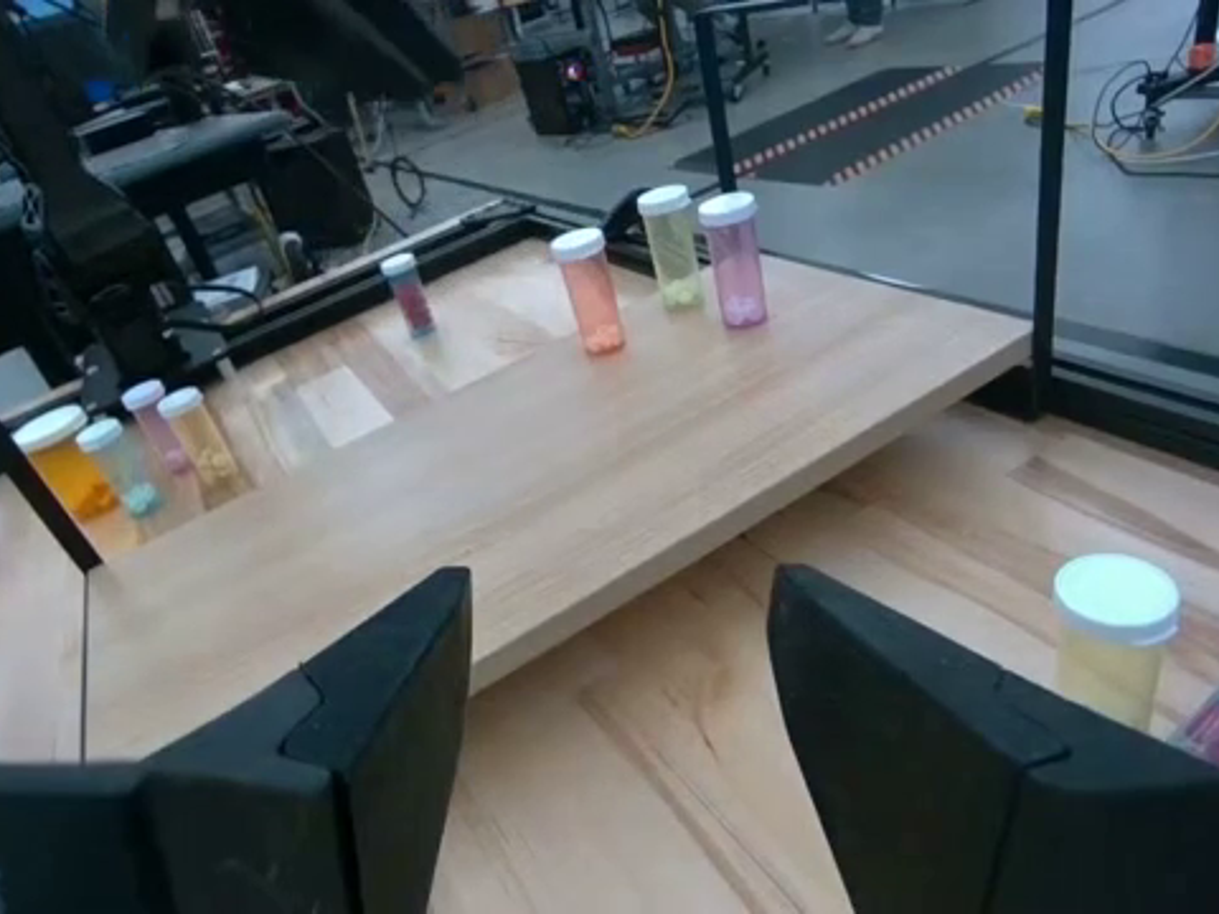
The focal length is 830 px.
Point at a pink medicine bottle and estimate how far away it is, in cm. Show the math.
Location: (577, 245)
Edges: (575, 233), (602, 354)
Apparent span = √((602 − 575)² + (354 − 233)²) = 124 px
True span ≈ 6.5 cm
Distance = focal length × true span / apparent span = 830 × 6.5 / 124 = 43.5 cm
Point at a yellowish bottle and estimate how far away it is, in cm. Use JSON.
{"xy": [1113, 587], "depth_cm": 20.4}
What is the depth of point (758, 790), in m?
0.254
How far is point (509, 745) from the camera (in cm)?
29.6
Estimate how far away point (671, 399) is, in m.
0.378
